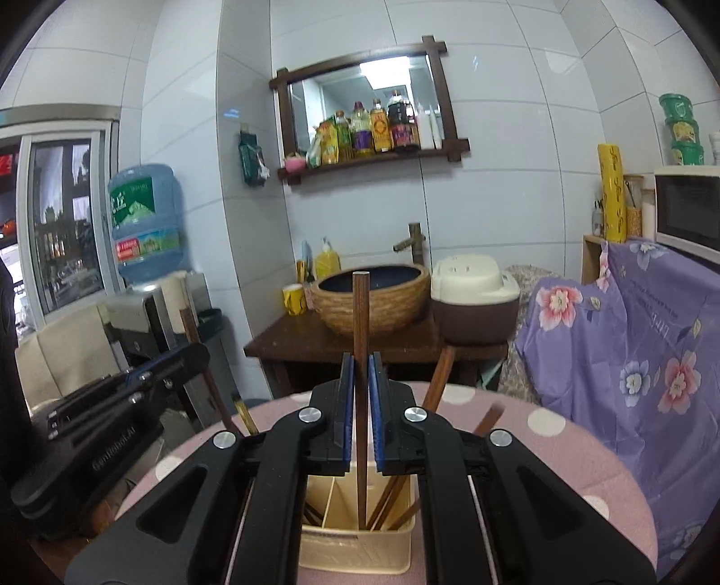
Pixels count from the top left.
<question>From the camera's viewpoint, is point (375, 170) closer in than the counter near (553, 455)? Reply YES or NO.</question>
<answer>NO</answer>
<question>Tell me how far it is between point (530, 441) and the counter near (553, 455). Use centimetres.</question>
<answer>Around 4.9 centimetres.</answer>
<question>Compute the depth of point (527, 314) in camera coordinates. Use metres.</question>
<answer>Roughly 0.653 metres.</answer>
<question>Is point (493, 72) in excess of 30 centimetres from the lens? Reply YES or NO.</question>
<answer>YES</answer>
